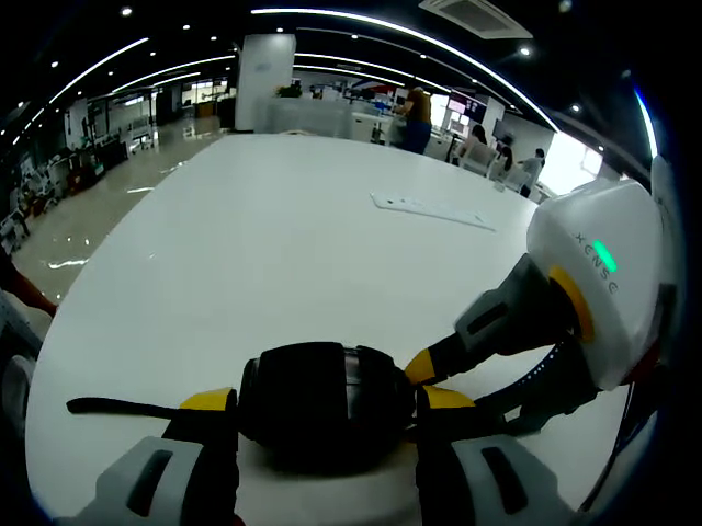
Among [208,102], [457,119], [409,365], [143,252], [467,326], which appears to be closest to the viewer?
[467,326]

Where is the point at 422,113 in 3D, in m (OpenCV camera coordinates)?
(1.042, -2.021, 2.171)

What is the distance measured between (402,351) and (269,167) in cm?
45.5

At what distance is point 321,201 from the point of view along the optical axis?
364 millimetres

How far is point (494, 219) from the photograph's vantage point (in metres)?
0.493

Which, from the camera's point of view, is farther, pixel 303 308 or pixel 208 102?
pixel 208 102

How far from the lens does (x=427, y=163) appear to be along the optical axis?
770 mm

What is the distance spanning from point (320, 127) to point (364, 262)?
0.870 meters

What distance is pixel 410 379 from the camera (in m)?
0.138

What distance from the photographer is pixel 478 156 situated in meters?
2.456

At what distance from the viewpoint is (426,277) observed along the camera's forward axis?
27.0 cm

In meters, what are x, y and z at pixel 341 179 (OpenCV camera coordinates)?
(0.009, -0.208, 0.454)

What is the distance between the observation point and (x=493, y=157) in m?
2.409

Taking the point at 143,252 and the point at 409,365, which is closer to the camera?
the point at 409,365

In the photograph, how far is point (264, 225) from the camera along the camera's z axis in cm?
29.3

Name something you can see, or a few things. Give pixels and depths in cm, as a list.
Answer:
- black tape measure [326,403]: 7.3 cm

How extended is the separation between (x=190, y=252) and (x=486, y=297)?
0.291 meters

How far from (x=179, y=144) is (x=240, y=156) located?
14.372 ft
